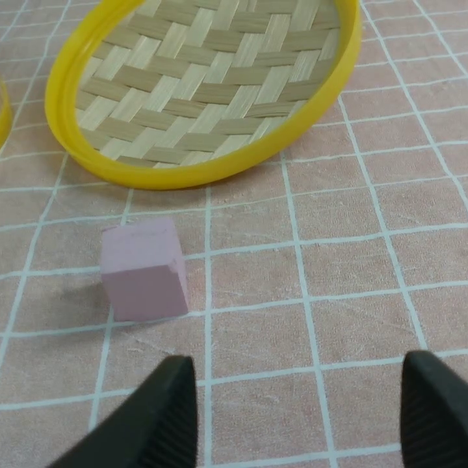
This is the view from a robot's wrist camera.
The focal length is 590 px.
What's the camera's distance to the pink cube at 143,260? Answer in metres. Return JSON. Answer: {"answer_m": 0.270}
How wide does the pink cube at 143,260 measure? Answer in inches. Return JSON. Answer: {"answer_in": 1.5}
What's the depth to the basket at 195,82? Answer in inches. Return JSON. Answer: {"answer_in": 16.8}
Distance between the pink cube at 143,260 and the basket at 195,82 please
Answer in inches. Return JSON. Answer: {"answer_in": 7.8}
